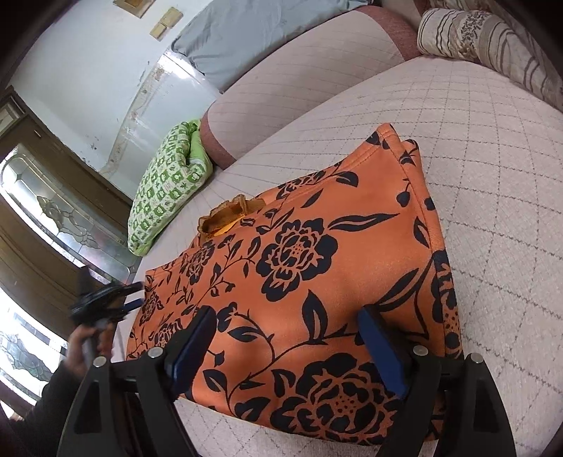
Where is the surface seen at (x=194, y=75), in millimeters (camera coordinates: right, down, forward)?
(-391, -726, 649)

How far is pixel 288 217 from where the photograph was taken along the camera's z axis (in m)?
0.199

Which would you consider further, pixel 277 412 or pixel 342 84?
pixel 342 84

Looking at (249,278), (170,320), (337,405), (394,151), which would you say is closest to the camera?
(337,405)

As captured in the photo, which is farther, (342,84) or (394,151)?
(342,84)

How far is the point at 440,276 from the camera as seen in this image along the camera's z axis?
0.295ft

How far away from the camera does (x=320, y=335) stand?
0.376 feet

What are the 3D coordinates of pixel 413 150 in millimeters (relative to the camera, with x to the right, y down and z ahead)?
(100, -75, 138)

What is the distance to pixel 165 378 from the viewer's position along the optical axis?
0.061 metres

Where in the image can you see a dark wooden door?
(42,218)

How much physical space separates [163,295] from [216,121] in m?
0.565

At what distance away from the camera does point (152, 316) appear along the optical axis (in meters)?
0.310

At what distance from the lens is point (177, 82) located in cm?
66.7

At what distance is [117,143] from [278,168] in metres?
1.264

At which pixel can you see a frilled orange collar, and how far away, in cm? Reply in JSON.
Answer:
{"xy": [229, 214], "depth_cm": 32.5}

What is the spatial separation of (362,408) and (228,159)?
0.735 meters

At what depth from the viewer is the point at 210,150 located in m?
0.667

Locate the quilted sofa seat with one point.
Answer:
[493, 175]

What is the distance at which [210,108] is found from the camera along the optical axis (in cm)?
63.1

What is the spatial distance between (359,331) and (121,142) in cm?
147.0
